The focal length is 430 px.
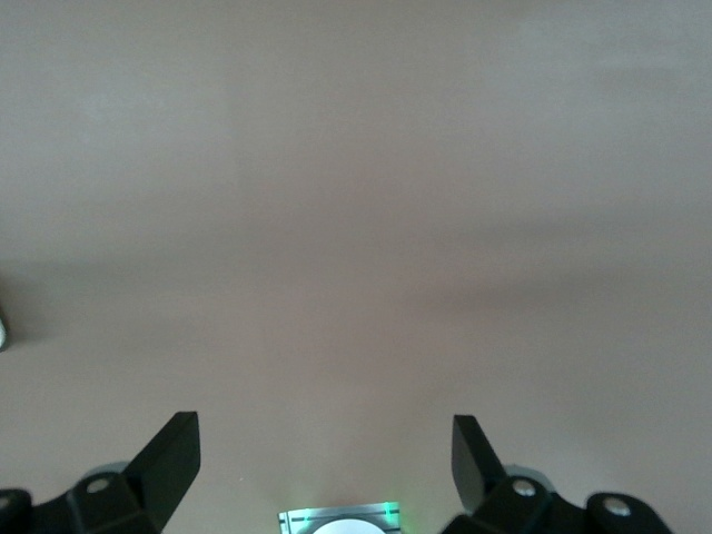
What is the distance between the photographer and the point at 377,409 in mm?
644

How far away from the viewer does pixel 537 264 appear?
0.587 meters

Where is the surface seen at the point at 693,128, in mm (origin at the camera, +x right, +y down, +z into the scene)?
(426, -178, 542)

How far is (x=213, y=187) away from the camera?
0.545 m

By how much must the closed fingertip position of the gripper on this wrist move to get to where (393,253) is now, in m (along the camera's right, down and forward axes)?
(0.057, -0.081, 0.412)

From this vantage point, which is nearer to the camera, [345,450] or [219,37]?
[219,37]

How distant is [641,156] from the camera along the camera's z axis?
550 millimetres

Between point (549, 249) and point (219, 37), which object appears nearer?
point (219, 37)

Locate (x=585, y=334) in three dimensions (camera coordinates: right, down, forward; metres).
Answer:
(0.329, 0.095, 0.619)

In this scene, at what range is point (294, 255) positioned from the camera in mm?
573

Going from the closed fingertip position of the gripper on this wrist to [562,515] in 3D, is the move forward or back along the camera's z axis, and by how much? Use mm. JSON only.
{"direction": "back", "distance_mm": 63}

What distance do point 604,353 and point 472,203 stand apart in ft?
1.008

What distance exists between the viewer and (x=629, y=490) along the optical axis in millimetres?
703

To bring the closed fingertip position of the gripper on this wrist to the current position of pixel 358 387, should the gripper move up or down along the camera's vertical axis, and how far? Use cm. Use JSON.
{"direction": "down", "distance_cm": 11.5}

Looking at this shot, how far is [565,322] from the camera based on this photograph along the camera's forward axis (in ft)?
2.010

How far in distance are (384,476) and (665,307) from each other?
48.9 centimetres

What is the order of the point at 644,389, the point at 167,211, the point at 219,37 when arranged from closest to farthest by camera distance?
the point at 219,37 → the point at 167,211 → the point at 644,389

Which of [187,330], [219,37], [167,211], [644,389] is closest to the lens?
[219,37]

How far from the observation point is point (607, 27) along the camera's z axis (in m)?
0.506

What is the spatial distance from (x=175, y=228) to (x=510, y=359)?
500 mm

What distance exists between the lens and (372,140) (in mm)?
535

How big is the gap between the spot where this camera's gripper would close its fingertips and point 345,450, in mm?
546

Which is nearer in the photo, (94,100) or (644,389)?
(94,100)

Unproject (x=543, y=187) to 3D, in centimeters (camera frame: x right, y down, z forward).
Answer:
(24.0, -10.6, 55.8)

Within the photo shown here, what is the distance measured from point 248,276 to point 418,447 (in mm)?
371

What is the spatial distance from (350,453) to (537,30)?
2.072 feet

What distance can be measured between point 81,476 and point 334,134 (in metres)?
0.644
